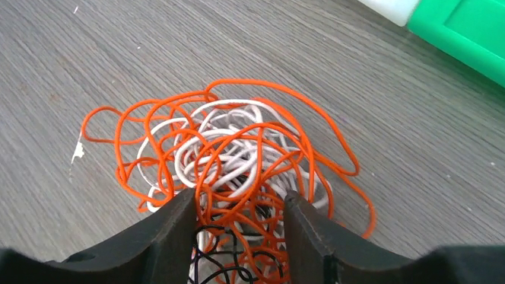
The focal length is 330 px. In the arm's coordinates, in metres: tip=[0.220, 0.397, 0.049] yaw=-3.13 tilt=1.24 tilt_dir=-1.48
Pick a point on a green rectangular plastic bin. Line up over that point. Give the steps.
Green rectangular plastic bin: at (491, 16)
Spot straight below the gripper: (238, 197)
Error right in the image ~ 0.114 m
Error up in the image ~ 0.069 m
Image right, in the arm's axes = (cos(yaw), sin(yaw)) = (cos(-3.13), sin(-3.13)) = (-1.000, -0.012)
Image up, in the arm's axes = (-sin(yaw), cos(yaw)) = (0.012, -1.000)
Move = error right * image right + error up * image up = 0.114 * (-1.000, -0.012) + 0.069 * (0.012, -1.000) = (-0.113, -0.070) m
Target = tip + move = (0.220, 0.397) + (-0.113, -0.070) = (0.107, 0.327) m
Length of the move = sqrt((-0.113)**2 + (-0.070)**2) = 0.133 m
Lined up before moving (within 0.02 m)? 0.133 >= 0.02, so no
